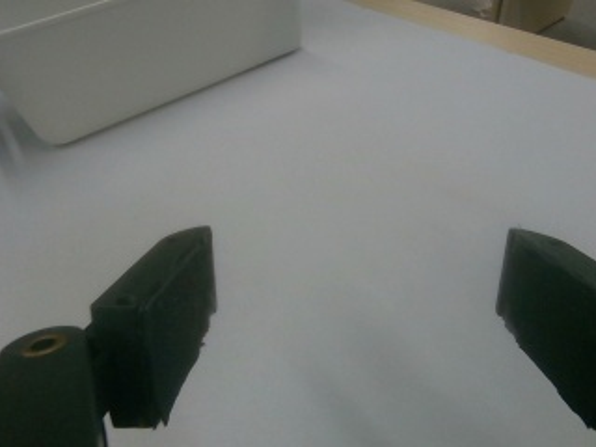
The range from the camera to the white bin at (112, 54) is 325 millimetres.
The distance from the camera to point (235, 101) minus the distance to point (110, 202) comes out to 73 millimetres.
The camera is separated from point (403, 313) by 202 millimetres.
From the lens, point (146, 246) is about 257 millimetres away.
The distance from the white bin at (112, 54) to point (235, 101) is 101 millimetres.
Of point (483, 250) and point (194, 317), the one sitting further away is point (483, 250).
